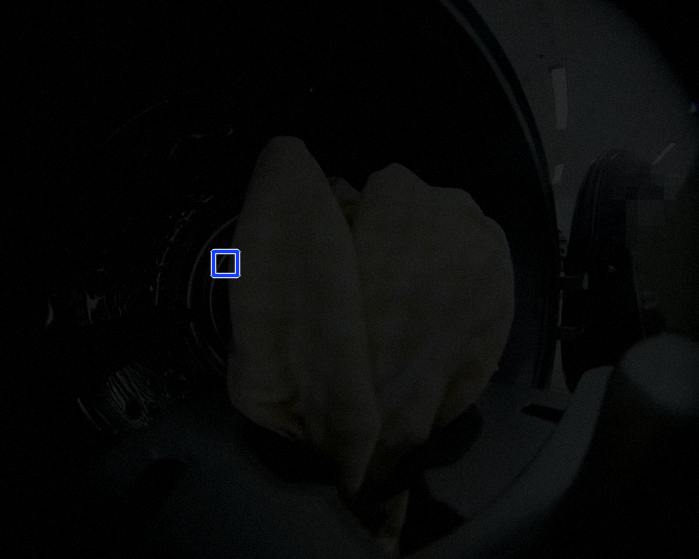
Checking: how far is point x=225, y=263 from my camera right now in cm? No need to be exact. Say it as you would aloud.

thirty-three centimetres

